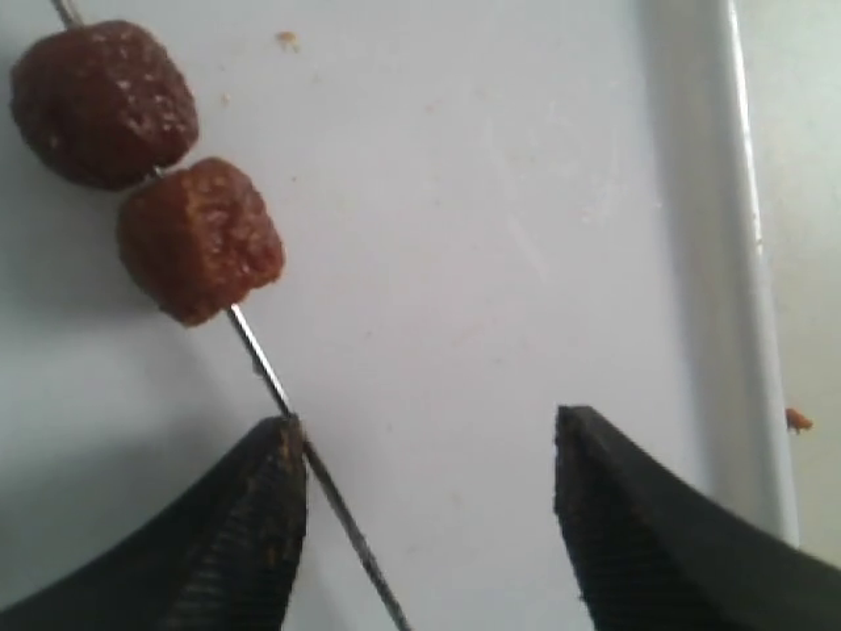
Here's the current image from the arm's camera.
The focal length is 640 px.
How far is the rod located at column 264, row 372 in front of your fingers, counting only the gripper's forward direction? I need it in cm. The rod located at column 264, row 372: 1.7 centimeters.
Is the rod located at column 264, row 372 within 2 centimeters of the gripper's line of approach? nope
